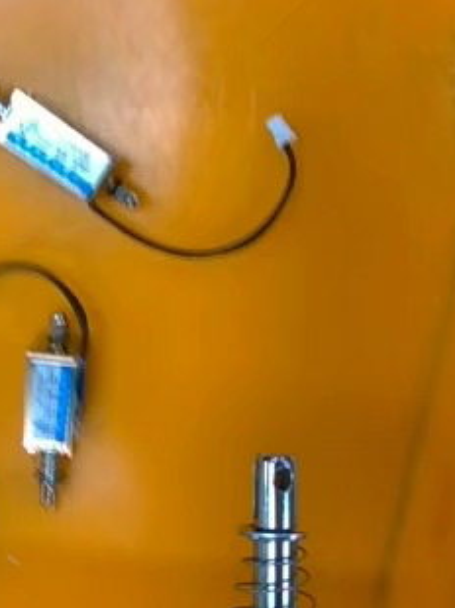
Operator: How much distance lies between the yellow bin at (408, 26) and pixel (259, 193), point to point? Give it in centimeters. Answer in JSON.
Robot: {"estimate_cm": 6.0}
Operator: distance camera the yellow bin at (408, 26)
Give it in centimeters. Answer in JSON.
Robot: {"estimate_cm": 20.7}
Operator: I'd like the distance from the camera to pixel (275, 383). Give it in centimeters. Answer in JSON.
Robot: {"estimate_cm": 23.2}
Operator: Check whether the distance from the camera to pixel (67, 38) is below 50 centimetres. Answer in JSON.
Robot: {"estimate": true}
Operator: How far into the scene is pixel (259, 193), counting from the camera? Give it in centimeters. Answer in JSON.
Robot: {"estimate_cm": 21.7}
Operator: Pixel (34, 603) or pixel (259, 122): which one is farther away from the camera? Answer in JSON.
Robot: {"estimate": "pixel (34, 603)"}
